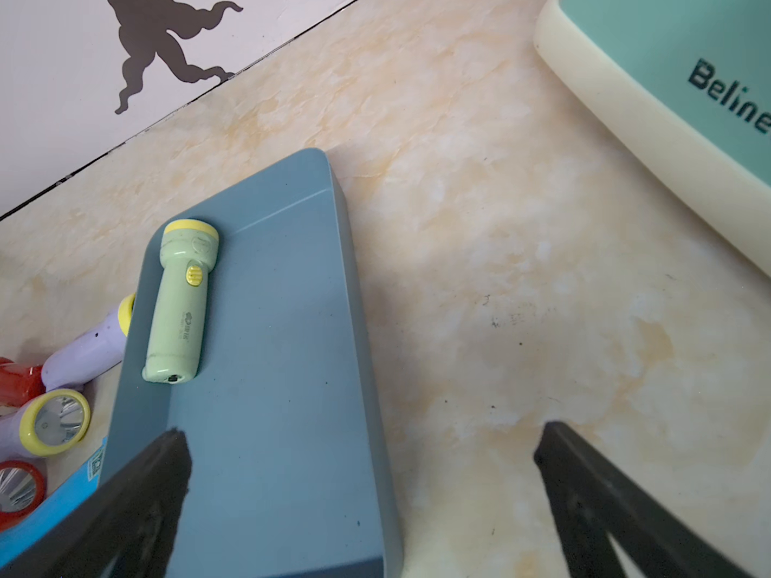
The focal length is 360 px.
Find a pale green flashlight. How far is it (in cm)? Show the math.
Pixel: (191, 238)
Opposite edges: (157, 298), (205, 305)
Apparent size = √((205 - 157)² + (305 - 298)²) = 49 px
Real size ≈ 3.8 cm
Distance = focal length · real size / apparent size = 360 · 3.8 / 49 = 27.9 cm
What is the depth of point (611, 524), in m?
0.070
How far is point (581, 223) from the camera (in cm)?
21.8
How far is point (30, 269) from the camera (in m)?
0.528
